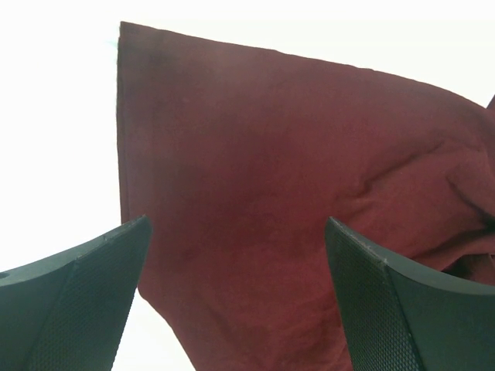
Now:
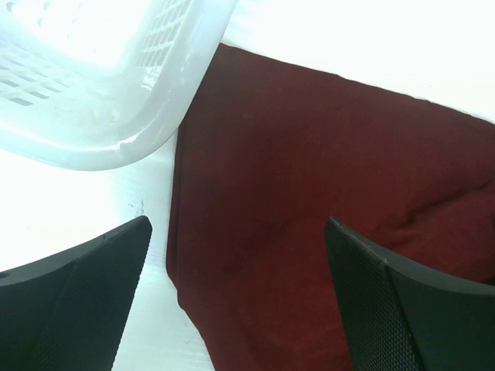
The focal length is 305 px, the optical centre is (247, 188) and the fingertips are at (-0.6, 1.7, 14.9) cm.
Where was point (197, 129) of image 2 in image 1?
[135, 116]
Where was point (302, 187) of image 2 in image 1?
[254, 165]
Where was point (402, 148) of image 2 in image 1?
[351, 118]
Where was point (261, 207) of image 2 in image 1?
[214, 189]
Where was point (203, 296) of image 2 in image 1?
[165, 283]
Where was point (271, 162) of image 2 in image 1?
[218, 143]
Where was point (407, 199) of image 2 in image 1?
[362, 167]
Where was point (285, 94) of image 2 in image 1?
[223, 74]
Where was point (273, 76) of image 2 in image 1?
[208, 57]
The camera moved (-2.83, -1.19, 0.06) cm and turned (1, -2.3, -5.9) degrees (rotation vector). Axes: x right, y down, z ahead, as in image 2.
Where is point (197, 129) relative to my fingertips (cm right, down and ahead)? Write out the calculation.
Match in image 1: (135, 116)
Lens distortion: small
With the camera's turn undone = (135, 116) rotated by (-1, 2.3, 5.9) degrees = (157, 112)
Parallax in x = 157 - 197 = -40 px
Pixels from centre = 157 - 247 = -90 px
Depth = (focal length · move right - pixels from centre · move ahead) / parallax = (305 · (-2.83) - (-90) · 0.06) / (-40) = (-863.15 - (-5.4)) / (-40) = -857.75 / (-40) = 21.4 cm
Right of the camera = (x - centre x) · depth / focal length = (197 - 247) · 21.4 / 305 = -3.5 cm
Down from the camera = (y - centre y) · depth / focal length = (129 - 188) · 21.4 / 305 = -4.1 cm
From the fingertips = (right, down, depth) - fingertips = (-3.5, -4.1, 21.4) - (-0.6, 1.7, 14.9) = (-2.9, -5.8, 6.5) cm
Between the fingers? no
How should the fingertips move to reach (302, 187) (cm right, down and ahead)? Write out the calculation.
Match in image 1: (254, 165)
Lens distortion: small
With the camera's turn undone = (254, 165) rotated by (-1, 2.3, 5.9) degrees = (268, 172)
Parallax in x = 268 - 302 = -34 px
Pixels from centre = 268 - 247 = 21 px
Depth = (focal length · move right - pixels from centre · move ahead) / parallax = (305 · (-2.83) - 21 · 0.06) / (-34) = (-863.15 - 1.26) / (-34) = -864.41 / (-34) = 25.4 cm
Right of the camera = (x - centre x) · depth / focal length = (302 - 247) · 25.4 / 305 = 4.6 cm
Down from the camera = (y - centre y) · depth / focal length = (187 - 188) · 25.4 / 305 = -0.1 cm
From the fingertips = (right, down, depth) - fingertips = (4.6, -0.1, 25.4) - (-0.6, 1.7, 14.9) = (5.2, -1.8, 10.5) cm
Between the fingers? no
